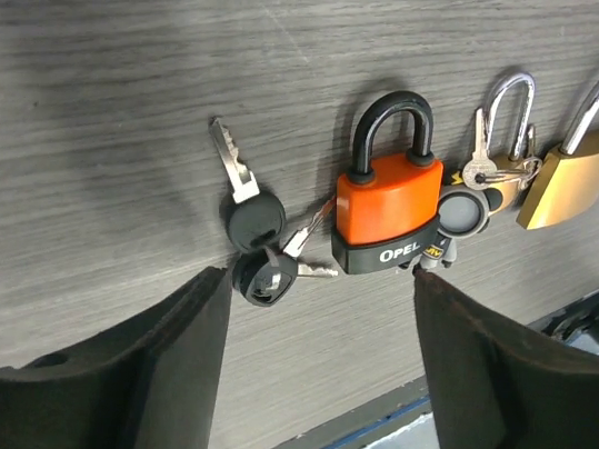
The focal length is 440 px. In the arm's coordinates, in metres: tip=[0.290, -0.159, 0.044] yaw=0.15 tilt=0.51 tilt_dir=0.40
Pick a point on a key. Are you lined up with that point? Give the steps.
Key: at (255, 222)
Going straight down, the gripper lands at: (290, 230)
Gap right in the image ≈ -0.014 m
Gap up in the image ≈ 0.010 m
Image right, in the arm's axes = (cos(yaw), sin(yaw)) = (cos(0.15), sin(0.15)) = (0.989, 0.149)
Image up, in the arm's axes = (-sin(yaw), cos(yaw)) = (-0.149, 0.989)
Move = gap right × image right + gap up × image up = -0.014 × (0.989, 0.149) + 0.010 × (-0.149, 0.989) = (-0.015, 0.008) m
New position = tip + move = (0.290, -0.159) + (-0.015, 0.008) = (0.275, -0.151) m
Distance to move = √((-0.015)² + 0.008²) = 0.017 m
Lined up (within 0.02 m)? 0.017 < 0.02, so yes
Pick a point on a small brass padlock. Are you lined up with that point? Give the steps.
Small brass padlock: at (506, 161)
Going straight down, the gripper lands at: (290, 230)
Gap right in the image ≈ 0.114 m
Gap up in the image ≈ -0.006 m (measured in the arm's xy plane; from this camera angle, the point appears above the landing spot)
Image right, in the arm's axes = (cos(yaw), sin(yaw)) = (cos(0.15), sin(0.15)) = (0.989, 0.149)
Image up, in the arm's axes = (-sin(yaw), cos(yaw)) = (-0.149, 0.989)
Move = gap right × image right + gap up × image up = 0.114 × (0.989, 0.149) + (-0.006) × (-0.149, 0.989) = (0.114, 0.011) m
New position = tip + move = (0.290, -0.159) + (0.114, 0.011) = (0.404, -0.148) m
Distance to move = √(0.114² + 0.011²) = 0.115 m
Lined up (within 0.02 m)? 0.115 ≥ 0.02, so no
